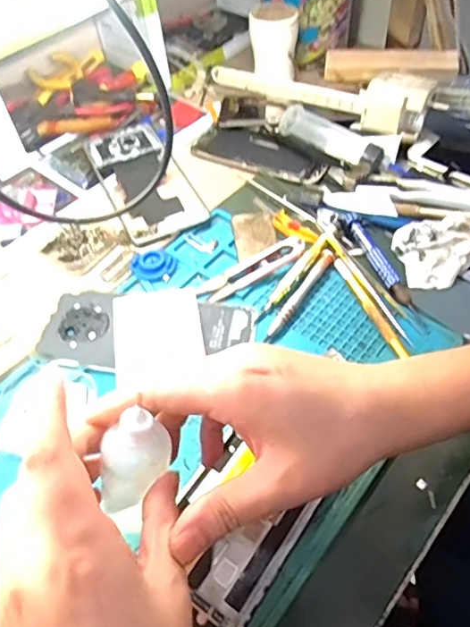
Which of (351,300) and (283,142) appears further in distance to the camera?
(283,142)

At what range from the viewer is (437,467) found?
33.4 centimetres

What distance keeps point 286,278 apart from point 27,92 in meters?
0.380

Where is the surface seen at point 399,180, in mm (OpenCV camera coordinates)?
(156, -126, 495)

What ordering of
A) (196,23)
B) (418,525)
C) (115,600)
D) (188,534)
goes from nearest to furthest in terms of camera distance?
(115,600) → (188,534) → (418,525) → (196,23)

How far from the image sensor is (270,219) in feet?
1.578

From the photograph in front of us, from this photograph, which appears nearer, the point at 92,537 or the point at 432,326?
the point at 92,537

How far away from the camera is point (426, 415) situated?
25.6 cm

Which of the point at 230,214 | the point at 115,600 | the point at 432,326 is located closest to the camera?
the point at 115,600

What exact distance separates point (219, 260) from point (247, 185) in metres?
0.101

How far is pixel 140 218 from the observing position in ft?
1.651

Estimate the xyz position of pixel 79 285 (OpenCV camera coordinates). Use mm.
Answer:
(-131, -24, 453)

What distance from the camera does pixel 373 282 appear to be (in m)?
0.415

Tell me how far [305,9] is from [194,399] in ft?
1.705

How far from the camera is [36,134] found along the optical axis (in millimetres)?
568

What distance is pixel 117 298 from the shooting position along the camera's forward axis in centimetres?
42.6

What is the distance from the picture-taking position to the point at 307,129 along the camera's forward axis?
0.536m

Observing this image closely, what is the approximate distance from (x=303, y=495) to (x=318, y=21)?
555 millimetres

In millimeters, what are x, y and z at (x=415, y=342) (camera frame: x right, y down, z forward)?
(135, 21, 390)

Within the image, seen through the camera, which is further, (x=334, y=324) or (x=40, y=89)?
(x=40, y=89)

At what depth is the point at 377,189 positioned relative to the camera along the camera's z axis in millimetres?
480

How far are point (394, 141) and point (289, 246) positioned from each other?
0.171 meters

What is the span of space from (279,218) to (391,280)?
0.406 feet
